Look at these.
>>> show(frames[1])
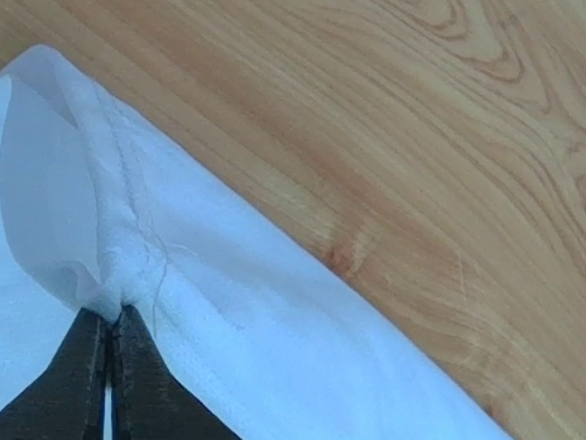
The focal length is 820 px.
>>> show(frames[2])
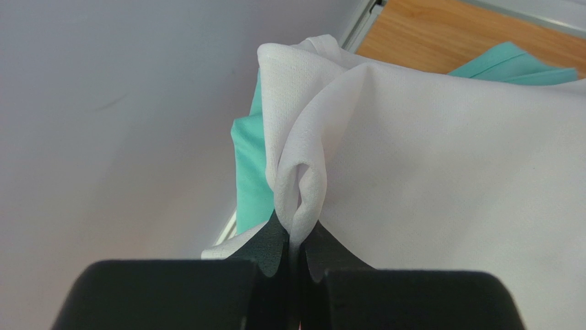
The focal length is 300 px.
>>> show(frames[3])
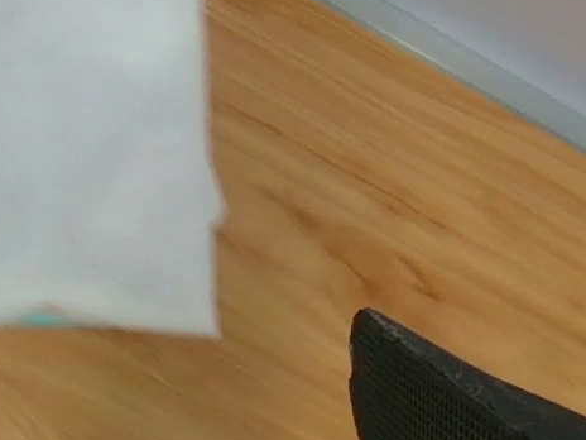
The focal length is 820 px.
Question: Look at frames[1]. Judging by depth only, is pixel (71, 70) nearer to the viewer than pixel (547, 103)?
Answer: yes

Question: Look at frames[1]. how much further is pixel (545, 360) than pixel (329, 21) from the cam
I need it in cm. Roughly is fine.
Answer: 7 cm

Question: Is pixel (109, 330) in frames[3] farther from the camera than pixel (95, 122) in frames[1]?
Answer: yes

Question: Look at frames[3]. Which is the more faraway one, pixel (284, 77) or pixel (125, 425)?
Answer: pixel (284, 77)

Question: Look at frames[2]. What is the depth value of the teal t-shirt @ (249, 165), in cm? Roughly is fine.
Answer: 26 cm

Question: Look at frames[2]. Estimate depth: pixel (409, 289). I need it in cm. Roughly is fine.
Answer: 3 cm

